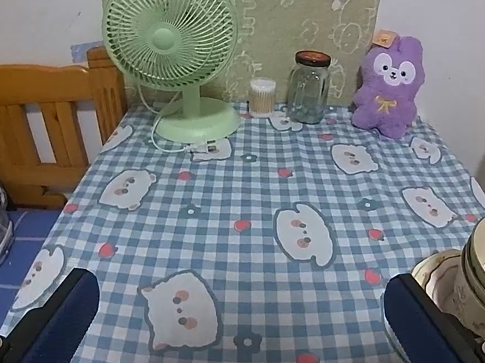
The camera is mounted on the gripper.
> If someone accidentally deleted half the image and the purple plush vanished, which half went, right or left?
right
> To close the gap between the green fan and the purple plush by moving only the green fan, which way should the arm slide it in the image, left or right?
right
> In standard pixel coordinates, does the green fan have a larger x-coordinate than the jar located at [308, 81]?
no
